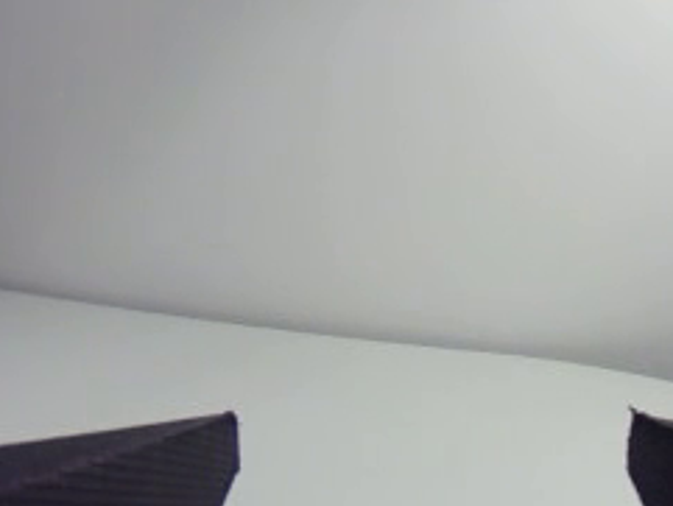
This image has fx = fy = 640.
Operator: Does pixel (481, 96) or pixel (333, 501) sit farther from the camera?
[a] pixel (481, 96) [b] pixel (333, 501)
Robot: [a]
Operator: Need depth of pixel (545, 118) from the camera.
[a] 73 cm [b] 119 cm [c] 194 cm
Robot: [a]
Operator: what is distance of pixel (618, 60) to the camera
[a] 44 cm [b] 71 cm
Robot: [b]
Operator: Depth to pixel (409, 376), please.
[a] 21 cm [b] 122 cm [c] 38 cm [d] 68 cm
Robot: [d]
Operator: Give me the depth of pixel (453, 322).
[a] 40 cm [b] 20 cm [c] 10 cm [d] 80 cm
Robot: [d]
